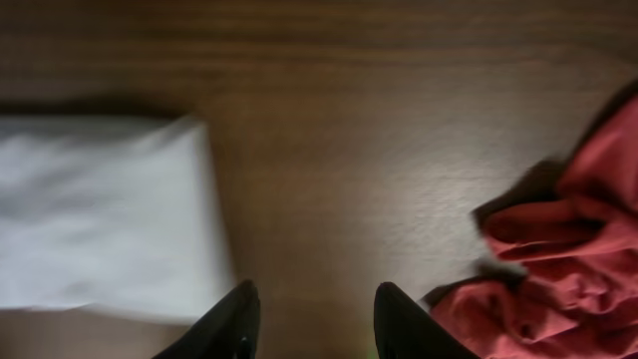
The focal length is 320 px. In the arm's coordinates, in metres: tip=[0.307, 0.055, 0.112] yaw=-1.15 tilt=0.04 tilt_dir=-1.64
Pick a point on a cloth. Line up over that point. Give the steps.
Cloth: pixel (565, 317)
Where the gripper would land: (310, 150)
Offset right in the picture ~ 0.188 m
Offset up in the picture ~ -0.124 m
Picture right, in the arm's axes = (cos(yaw), sin(yaw)) = (cos(-1.15), sin(-1.15)) = (0.408, -0.913)
Picture up, in the arm's axes = (-sin(yaw), cos(yaw)) = (0.913, 0.408)
Move = offset right * picture right + offset up * picture up = 0.188 * (0.408, -0.913) + (-0.124) * (0.913, 0.408) = (-0.037, -0.222) m
Target = tip + move = (0.307, 0.055) + (-0.037, -0.222) = (0.270, -0.167) m
Length of the move = sqrt((-0.037)**2 + (-0.222)**2) = 0.225 m
Lined up before the move (within 0.02 m)? 0.225 >= 0.02, so no
